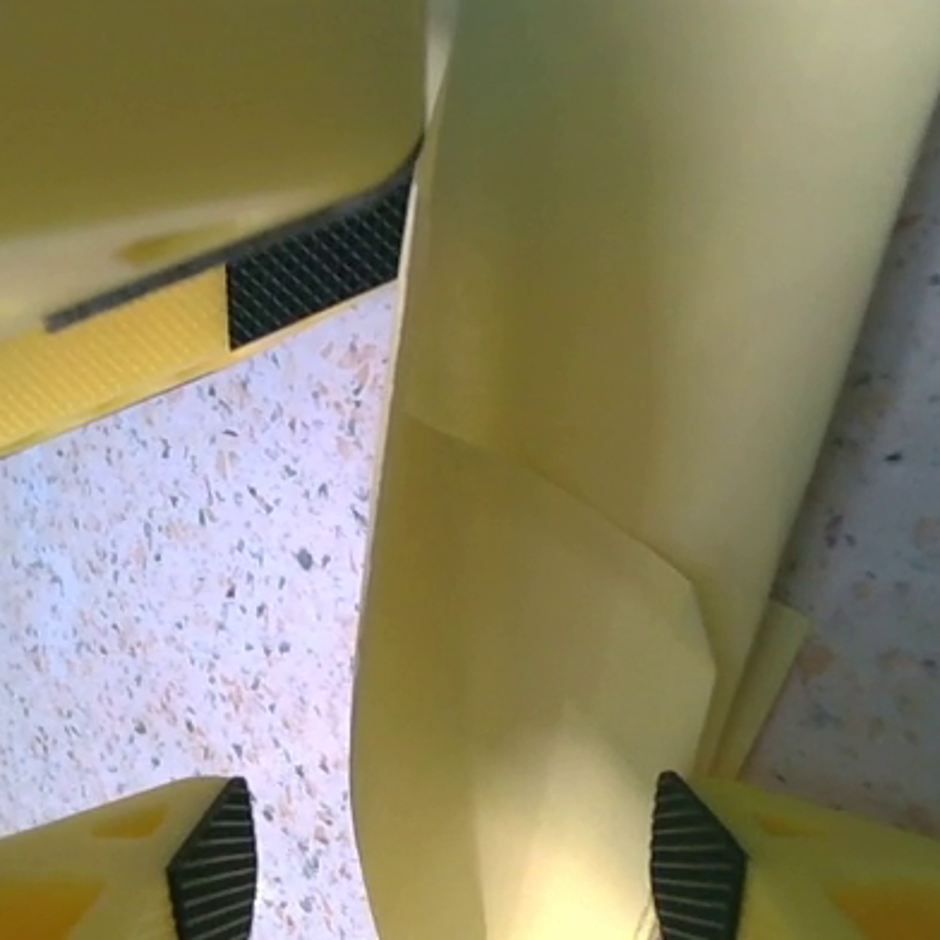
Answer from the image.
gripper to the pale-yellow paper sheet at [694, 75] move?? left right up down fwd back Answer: 0.9 in right; 2.6 in up; 1.1 in forward
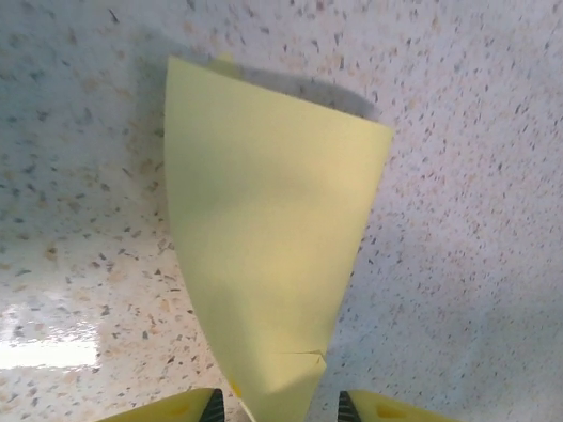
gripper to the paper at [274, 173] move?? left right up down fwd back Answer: 0.1 in left; 1.3 in up; 2.9 in forward
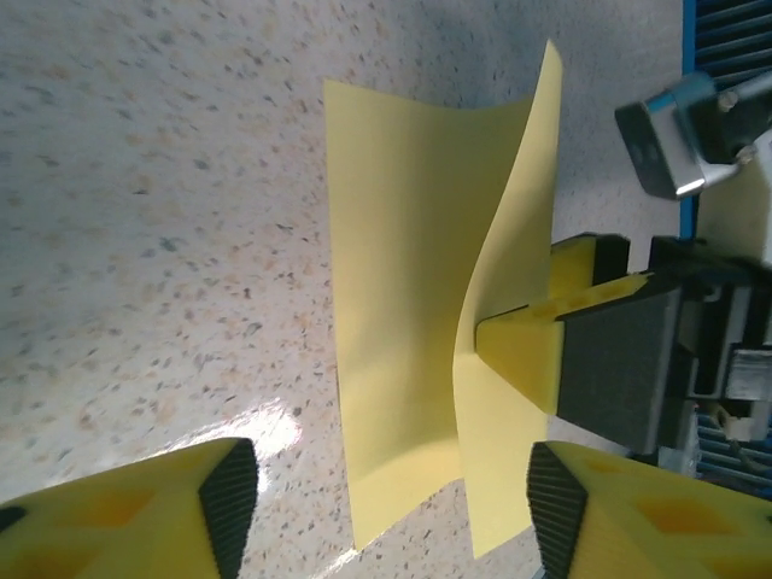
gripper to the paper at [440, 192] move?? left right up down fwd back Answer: 0.9 in right; 0.5 in up; 6.0 in forward
